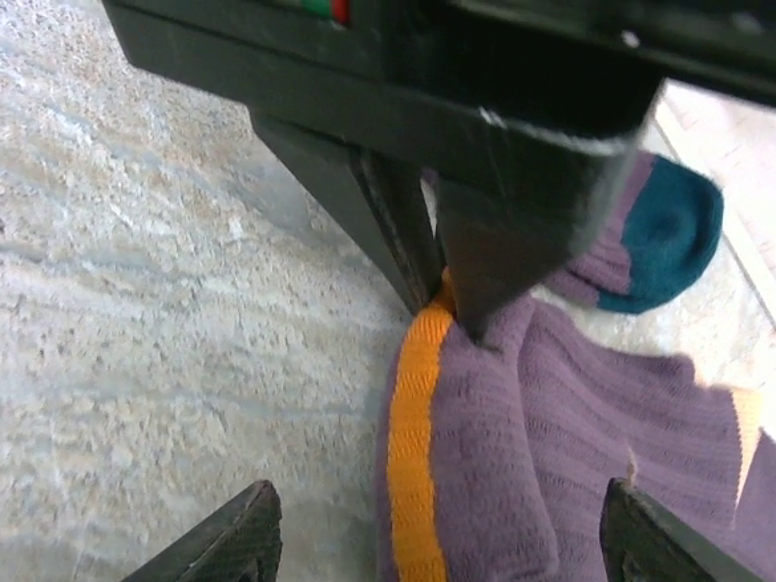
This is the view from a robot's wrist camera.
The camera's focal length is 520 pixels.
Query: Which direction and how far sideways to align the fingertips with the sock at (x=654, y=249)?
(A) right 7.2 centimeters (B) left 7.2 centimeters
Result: A
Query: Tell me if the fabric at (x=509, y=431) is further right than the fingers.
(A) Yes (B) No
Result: A
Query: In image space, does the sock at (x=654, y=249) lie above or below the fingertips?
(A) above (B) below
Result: A
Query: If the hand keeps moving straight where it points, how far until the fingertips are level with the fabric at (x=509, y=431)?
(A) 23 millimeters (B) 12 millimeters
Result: A
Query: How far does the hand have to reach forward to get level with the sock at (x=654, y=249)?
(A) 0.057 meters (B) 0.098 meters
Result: B
